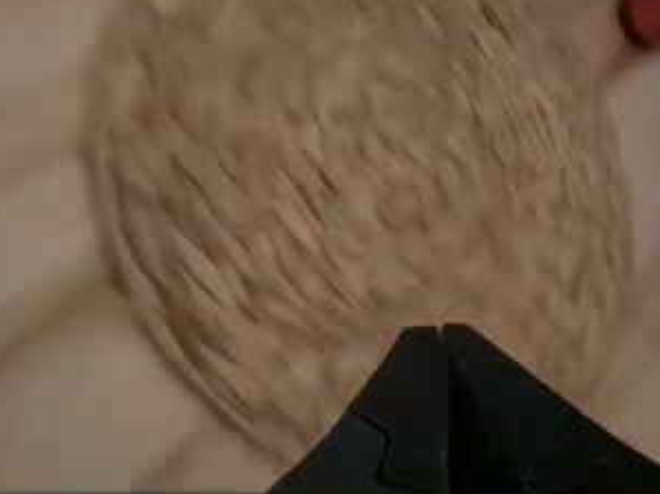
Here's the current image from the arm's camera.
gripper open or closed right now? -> closed
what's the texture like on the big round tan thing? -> coarse and woven
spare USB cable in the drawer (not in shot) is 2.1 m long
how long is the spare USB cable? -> 2.1 m
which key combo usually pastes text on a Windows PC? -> Ctrl+V
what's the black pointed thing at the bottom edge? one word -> gripper
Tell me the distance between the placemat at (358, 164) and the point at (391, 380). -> 32.2 cm
